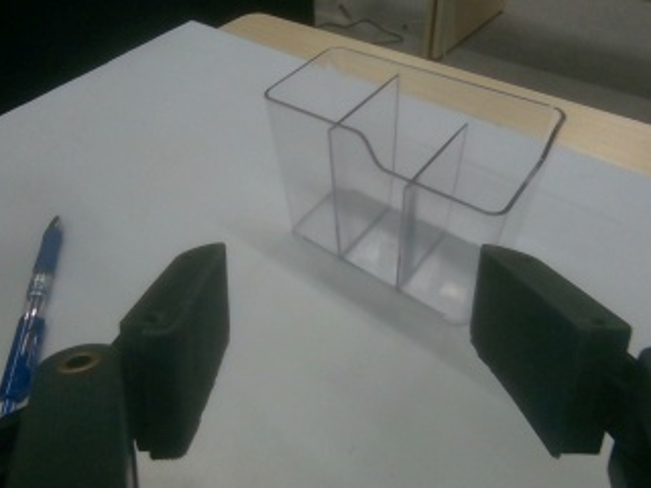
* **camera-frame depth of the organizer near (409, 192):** 19.3 cm
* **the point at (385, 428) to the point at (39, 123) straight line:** 41.0 cm
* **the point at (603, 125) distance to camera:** 38.2 cm
